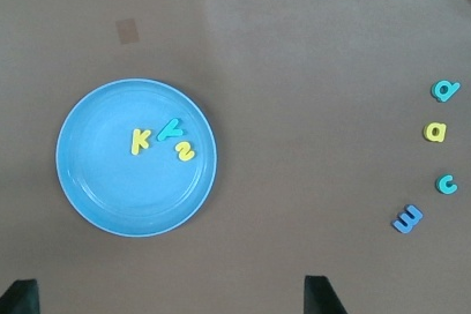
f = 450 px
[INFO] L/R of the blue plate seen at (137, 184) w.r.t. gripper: left
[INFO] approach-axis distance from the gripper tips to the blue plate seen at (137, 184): 0.405 meters
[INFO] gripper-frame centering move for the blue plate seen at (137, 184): 0.073 meters left and 0.059 meters down
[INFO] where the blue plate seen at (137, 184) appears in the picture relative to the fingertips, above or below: above
